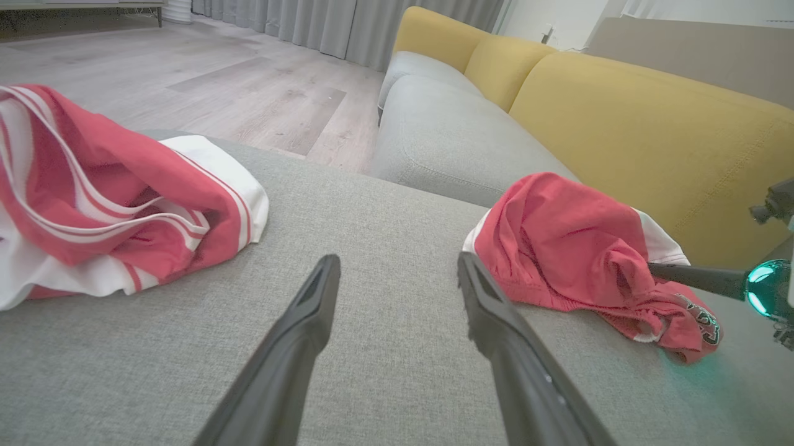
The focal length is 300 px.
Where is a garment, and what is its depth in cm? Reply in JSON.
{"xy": [563, 243], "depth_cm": 26.7}
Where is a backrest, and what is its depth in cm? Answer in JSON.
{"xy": [677, 143], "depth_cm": 66.0}
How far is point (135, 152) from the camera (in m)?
0.172
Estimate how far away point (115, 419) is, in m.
0.135
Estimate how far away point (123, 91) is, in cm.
119.4
